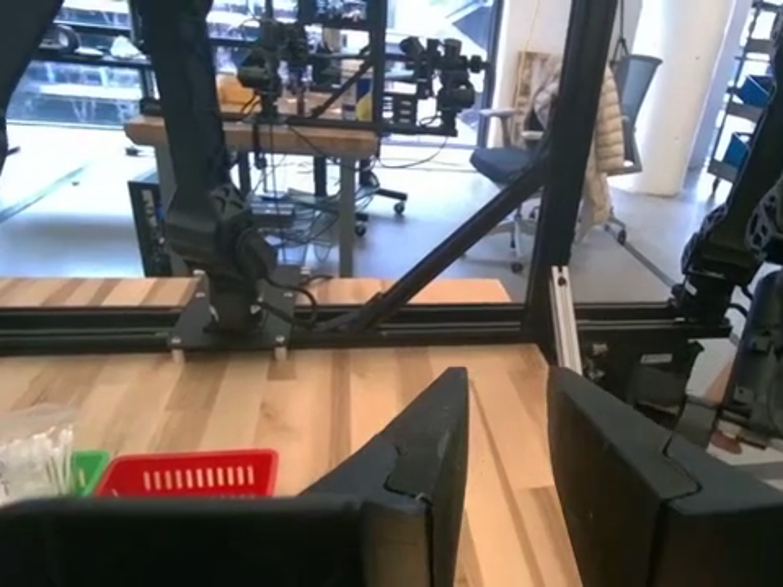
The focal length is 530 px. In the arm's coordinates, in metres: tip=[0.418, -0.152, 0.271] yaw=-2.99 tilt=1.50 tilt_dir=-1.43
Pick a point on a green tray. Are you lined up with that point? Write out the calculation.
Green tray: pixel (88, 459)
Going straight down, the gripper lands: below the image
Gap right in the image: about -0.258 m
Gap up in the image: about 0.197 m
Image right, in the arm's axes = (cos(yaw), sin(yaw)) = (cos(-2.99), sin(-2.99)) = (-0.989, -0.151)
Image up, in the arm's axes = (-sin(yaw), cos(yaw)) = (0.151, -0.989)
Move = gap right * image right + gap up * image up = -0.258 * (-0.989, -0.151) + 0.197 * (0.151, -0.989) = (0.285, -0.156) m
Target = tip + move = (0.418, -0.152) + (0.285, -0.156) = (0.703, -0.308) m
Length of the move = sqrt(0.285^2 + (-0.156)^2) = 0.325 m
Lined up (within 0.02 m)? 0.325 >= 0.02, so no
